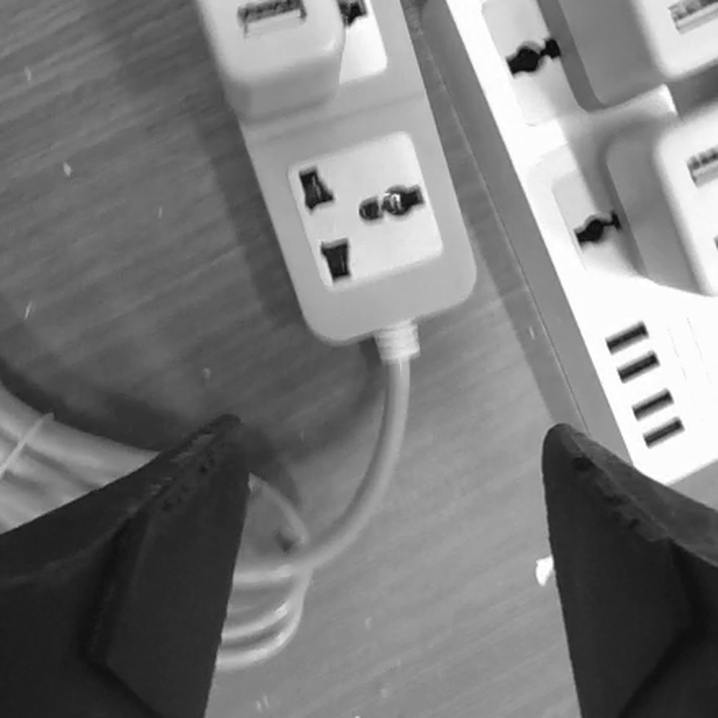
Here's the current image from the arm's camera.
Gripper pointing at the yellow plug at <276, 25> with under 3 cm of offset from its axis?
No.
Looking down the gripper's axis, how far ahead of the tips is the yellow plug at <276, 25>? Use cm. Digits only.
4.9
